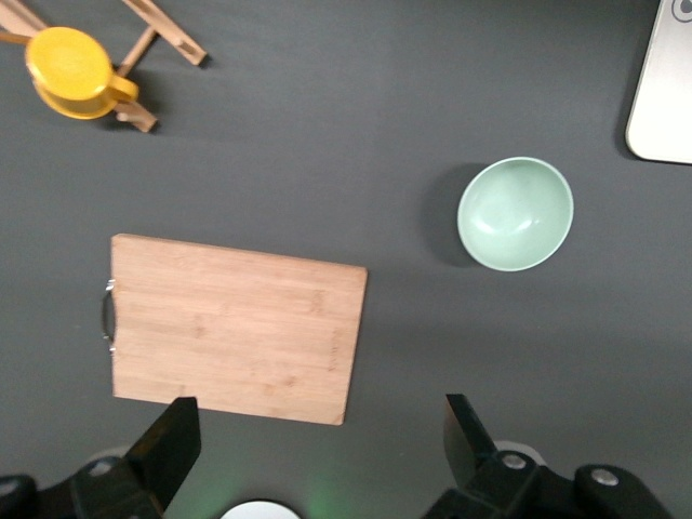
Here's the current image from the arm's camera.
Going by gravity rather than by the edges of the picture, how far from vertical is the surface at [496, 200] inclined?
Approx. 89°.
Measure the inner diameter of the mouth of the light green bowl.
Approx. 12.3 centimeters.
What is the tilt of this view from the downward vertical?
Approx. 14°.
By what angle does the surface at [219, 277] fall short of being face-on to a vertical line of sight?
Approx. 0°.
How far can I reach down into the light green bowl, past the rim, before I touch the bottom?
Approx. 4.5 centimeters.
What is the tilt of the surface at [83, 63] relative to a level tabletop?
Approx. 27°.
